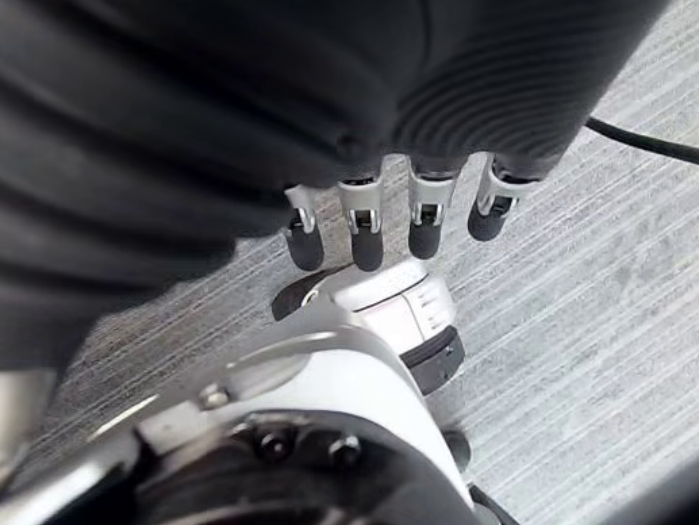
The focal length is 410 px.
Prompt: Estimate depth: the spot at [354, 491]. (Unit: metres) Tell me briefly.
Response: Seen from the camera, the spot at [354, 491] lies at a depth of 0.068 metres.

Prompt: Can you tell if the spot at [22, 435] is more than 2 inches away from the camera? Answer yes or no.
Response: Yes.

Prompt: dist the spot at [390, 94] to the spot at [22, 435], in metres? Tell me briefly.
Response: A string stretched from the spot at [390, 94] to the spot at [22, 435] would measure 0.098 metres.

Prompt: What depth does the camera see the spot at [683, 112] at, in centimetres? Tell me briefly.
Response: Relative to the camera, the spot at [683, 112] sits at a depth of 61.7 centimetres.

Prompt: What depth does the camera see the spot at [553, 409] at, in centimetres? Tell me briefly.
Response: Along the camera's viewing axis, the spot at [553, 409] is 60.7 centimetres out.

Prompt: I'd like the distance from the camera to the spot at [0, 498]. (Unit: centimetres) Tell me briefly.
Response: Relative to the camera, the spot at [0, 498] sits at a depth of 8.5 centimetres.

